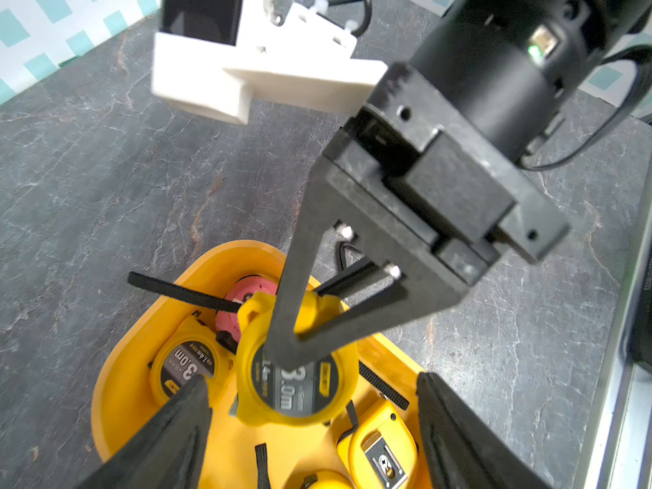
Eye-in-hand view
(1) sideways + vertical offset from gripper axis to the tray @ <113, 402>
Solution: To center the tray @ <113, 402> on the tool axis, the gripper moves 130 mm left and 85 mm down.
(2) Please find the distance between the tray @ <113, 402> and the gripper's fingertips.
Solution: From the fingertips, the distance to the tray @ <113, 402> comes to 164 mm.
